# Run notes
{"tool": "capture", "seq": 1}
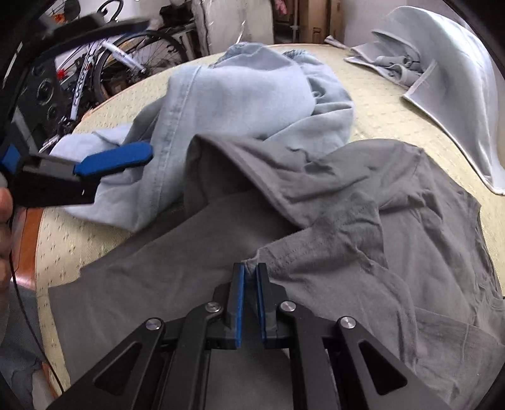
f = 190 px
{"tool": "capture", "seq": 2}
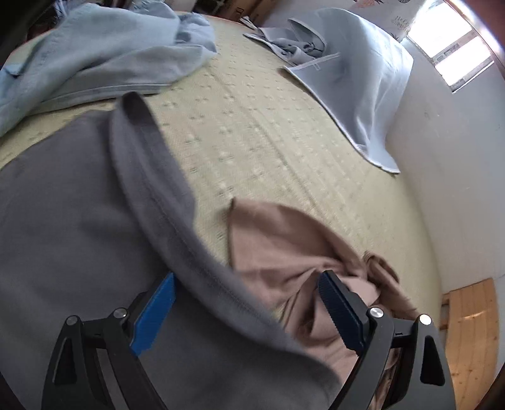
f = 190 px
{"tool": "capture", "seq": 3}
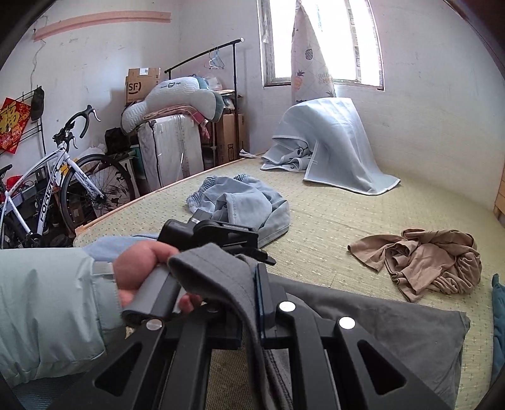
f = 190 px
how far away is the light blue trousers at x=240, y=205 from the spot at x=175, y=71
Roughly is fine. Roughly 2098 millimeters.
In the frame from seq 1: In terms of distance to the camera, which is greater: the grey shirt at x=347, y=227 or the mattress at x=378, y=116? The mattress.
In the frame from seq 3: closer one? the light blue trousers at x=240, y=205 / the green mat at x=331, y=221 The light blue trousers.
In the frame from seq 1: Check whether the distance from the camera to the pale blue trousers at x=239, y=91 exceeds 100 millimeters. Yes.
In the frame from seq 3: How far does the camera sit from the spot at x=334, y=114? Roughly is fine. Roughly 869 millimeters.
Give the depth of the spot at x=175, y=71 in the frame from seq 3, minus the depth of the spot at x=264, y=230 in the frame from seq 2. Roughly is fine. 1409 millimeters.
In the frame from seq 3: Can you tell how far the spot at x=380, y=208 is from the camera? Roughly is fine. Roughly 593 millimeters.
